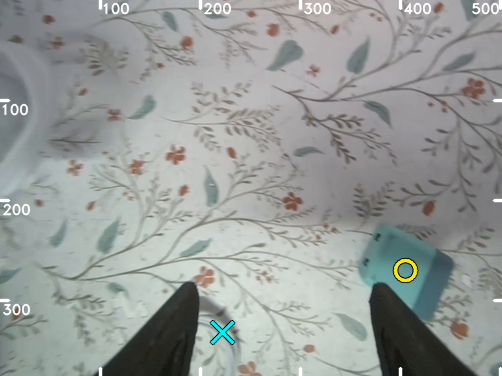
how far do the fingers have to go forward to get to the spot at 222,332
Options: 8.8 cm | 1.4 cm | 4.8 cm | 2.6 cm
4.8 cm
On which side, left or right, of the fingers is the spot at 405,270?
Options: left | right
right
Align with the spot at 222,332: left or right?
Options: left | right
left
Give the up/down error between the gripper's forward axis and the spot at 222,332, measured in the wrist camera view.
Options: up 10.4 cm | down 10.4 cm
down 10.4 cm
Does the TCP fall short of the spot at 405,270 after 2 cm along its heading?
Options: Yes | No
Yes
